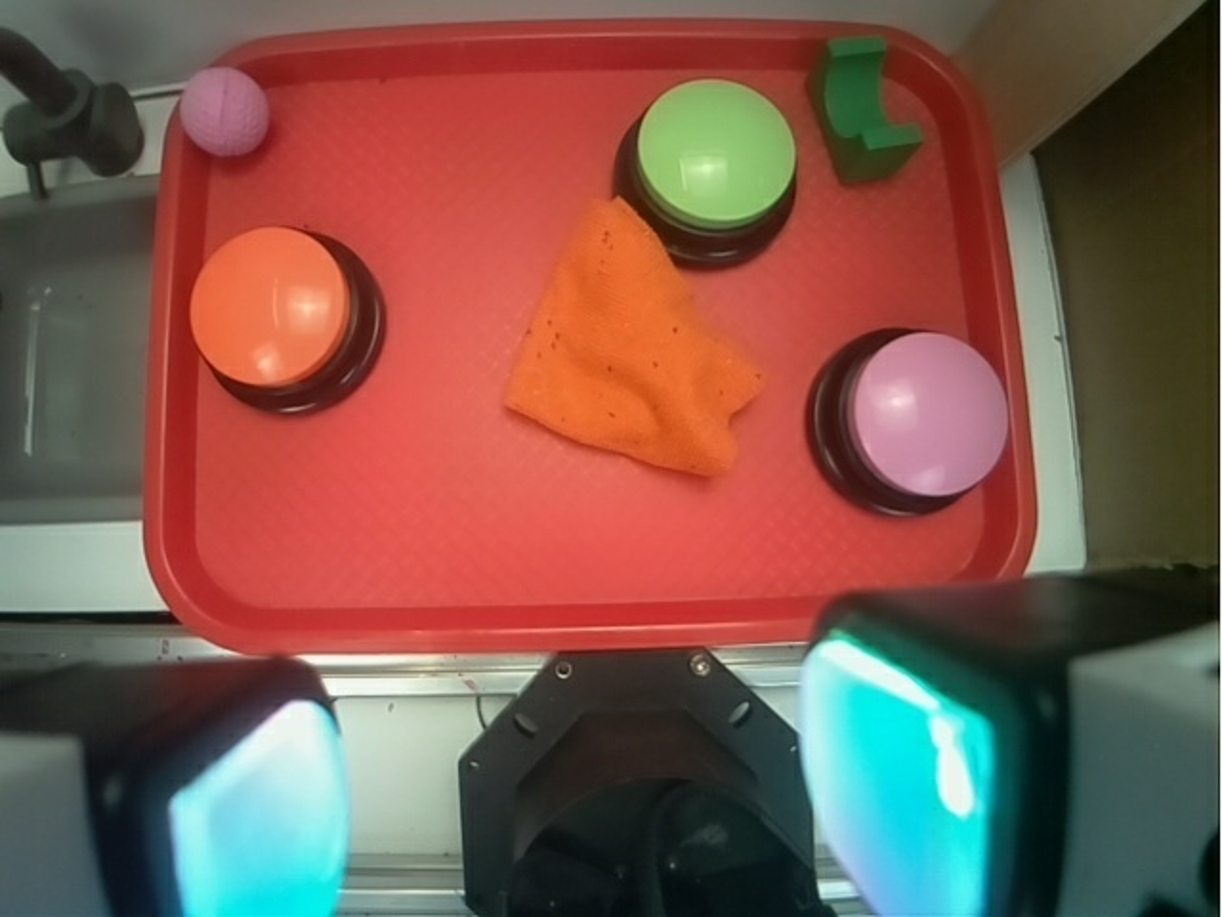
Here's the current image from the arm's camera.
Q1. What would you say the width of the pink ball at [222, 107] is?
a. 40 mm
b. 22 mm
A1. a.

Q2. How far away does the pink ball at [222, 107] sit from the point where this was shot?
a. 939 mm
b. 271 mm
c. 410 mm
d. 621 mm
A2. b.

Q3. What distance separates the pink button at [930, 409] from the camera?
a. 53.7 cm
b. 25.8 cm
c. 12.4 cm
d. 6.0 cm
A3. b.

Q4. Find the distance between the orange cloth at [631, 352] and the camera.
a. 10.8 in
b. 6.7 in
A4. a.

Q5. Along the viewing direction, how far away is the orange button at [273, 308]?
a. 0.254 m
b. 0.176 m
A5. a.

